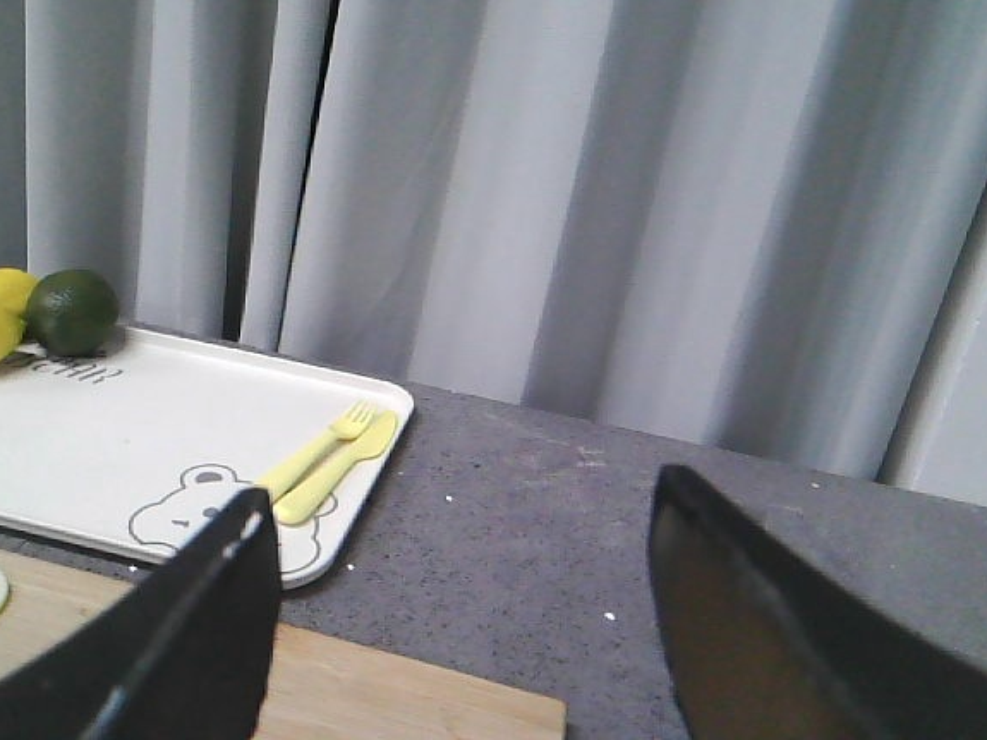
[request] Alignment to the wooden cutting board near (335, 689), two components please: lateral and vertical. Report lengths in millimetres.
[reply] Needs 59 millimetres left and 228 millimetres down to point at the wooden cutting board.
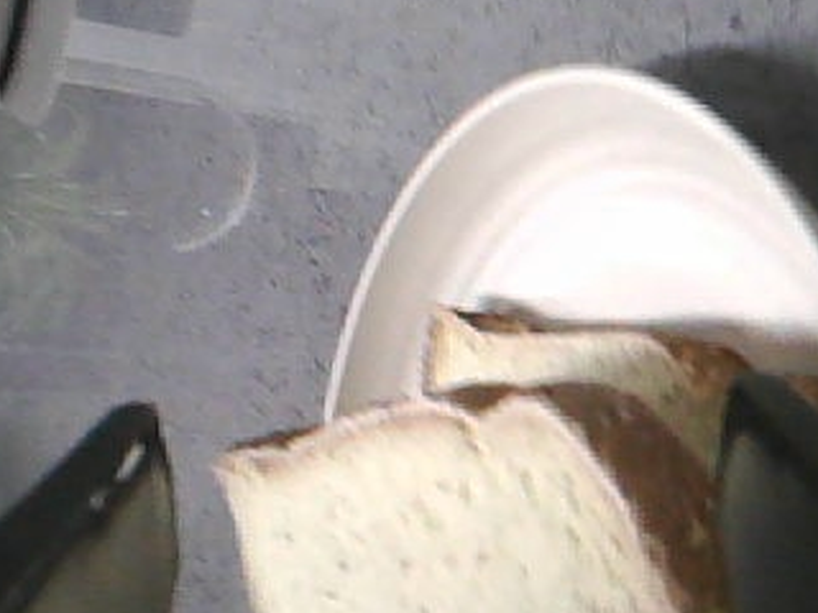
[request] Alignment to the bread near (484, 565), two components please: lateral and vertical. Report lengths in millimetres.
[reply] Needs 5 millimetres right and 61 millimetres down to point at the bread near (484, 565).
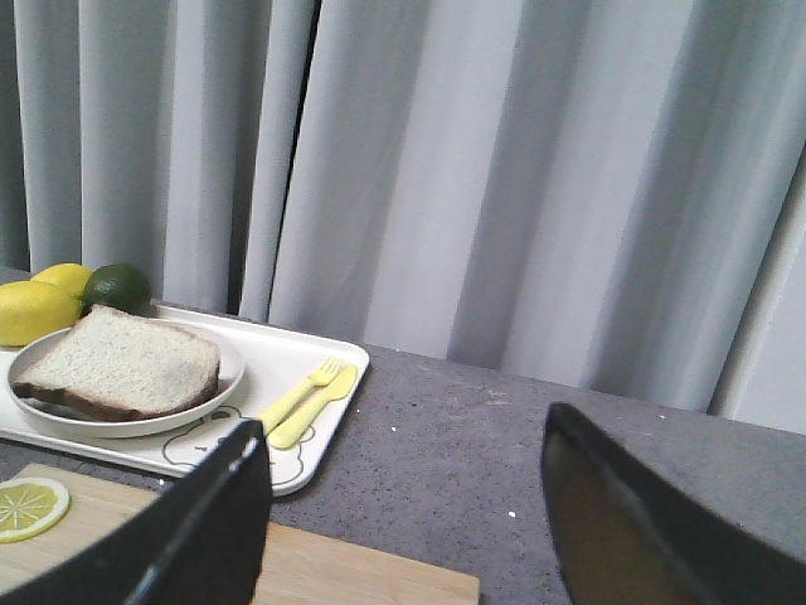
[request] Alignment to the wooden cutting board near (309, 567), two components please: lateral and vertical. Report lengths in millimetres.
[reply] Needs 61 millimetres left and 228 millimetres down to point at the wooden cutting board.
